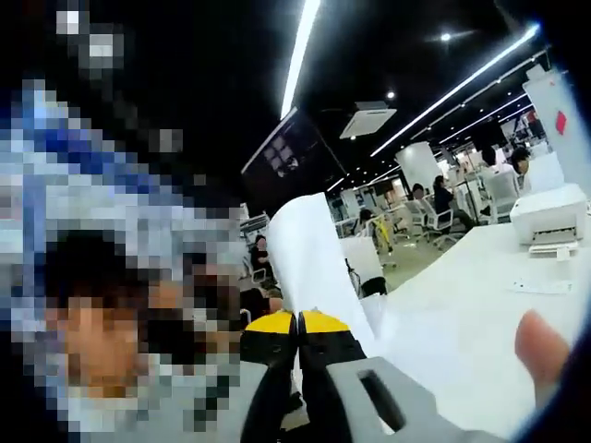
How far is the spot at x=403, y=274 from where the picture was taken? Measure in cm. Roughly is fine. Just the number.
234
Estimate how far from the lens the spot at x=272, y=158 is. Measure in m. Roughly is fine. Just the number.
0.92
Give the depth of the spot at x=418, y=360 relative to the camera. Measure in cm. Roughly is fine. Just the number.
29
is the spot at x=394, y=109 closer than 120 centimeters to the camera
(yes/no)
No
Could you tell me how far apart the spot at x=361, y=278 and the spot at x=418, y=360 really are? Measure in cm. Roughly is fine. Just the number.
193
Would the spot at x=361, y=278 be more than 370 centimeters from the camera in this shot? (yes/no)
No
